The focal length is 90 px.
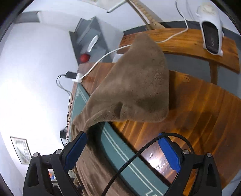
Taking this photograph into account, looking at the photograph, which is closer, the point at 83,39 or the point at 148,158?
the point at 148,158

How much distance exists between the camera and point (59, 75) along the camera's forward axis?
1.541m

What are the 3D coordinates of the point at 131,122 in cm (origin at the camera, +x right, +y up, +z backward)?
(2.1, -3.6, -20.2)

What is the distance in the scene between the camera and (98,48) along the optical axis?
1.114m

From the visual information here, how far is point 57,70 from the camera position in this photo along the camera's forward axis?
4.817ft

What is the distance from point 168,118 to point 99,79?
28.7cm

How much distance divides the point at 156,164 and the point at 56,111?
223.5cm

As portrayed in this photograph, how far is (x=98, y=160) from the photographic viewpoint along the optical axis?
0.829 feet

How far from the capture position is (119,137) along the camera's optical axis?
218 millimetres

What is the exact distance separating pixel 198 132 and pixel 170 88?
88 millimetres

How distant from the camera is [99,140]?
290 millimetres

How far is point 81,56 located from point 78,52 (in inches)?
6.57

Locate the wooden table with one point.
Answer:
(203, 108)

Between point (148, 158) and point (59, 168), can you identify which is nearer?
point (59, 168)

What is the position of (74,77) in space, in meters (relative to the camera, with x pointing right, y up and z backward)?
(-0.314, 0.185, -0.533)

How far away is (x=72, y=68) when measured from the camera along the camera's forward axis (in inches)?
66.10

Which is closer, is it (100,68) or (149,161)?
(149,161)

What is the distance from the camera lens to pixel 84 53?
1.565 metres
